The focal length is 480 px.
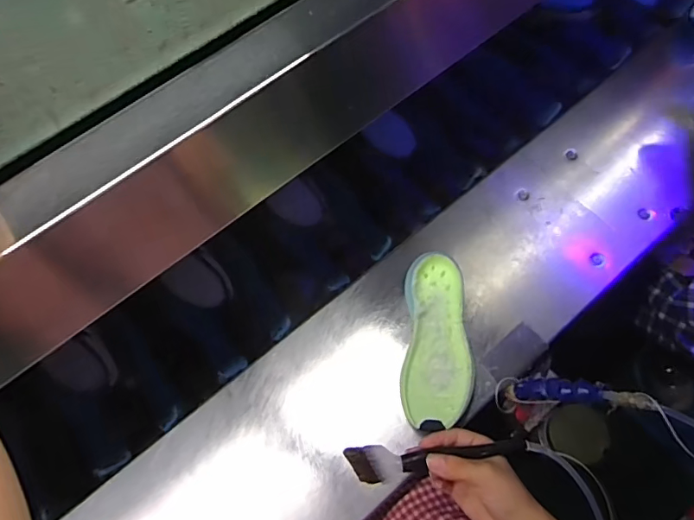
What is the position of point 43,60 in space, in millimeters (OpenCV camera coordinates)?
(-189, -125, 318)

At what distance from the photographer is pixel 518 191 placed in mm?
712

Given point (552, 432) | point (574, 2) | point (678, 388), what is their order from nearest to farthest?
1. point (552, 432)
2. point (574, 2)
3. point (678, 388)

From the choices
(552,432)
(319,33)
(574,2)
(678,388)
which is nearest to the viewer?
(319,33)

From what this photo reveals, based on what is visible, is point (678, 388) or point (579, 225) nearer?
point (579, 225)

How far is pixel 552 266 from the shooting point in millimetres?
663

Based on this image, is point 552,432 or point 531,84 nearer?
point 552,432

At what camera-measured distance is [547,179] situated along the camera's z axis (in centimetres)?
72.4

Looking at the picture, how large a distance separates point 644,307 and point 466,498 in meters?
0.635

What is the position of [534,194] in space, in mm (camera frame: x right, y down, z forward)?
(286, -99, 709)

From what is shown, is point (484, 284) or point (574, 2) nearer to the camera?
point (484, 284)

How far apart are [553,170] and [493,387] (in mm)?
355

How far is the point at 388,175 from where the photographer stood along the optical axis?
0.792 meters

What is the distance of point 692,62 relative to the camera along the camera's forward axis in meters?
0.787

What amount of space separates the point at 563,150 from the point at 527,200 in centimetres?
12.2

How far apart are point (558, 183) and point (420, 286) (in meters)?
0.287

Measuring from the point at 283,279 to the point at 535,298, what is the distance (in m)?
0.389

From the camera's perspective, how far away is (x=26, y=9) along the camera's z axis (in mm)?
339

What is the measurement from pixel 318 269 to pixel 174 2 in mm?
527

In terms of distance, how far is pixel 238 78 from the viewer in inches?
11.17

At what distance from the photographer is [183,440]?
0.623 m

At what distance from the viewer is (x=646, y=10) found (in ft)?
2.893

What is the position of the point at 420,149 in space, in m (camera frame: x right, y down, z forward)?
(0.126, -0.187, 0.808)
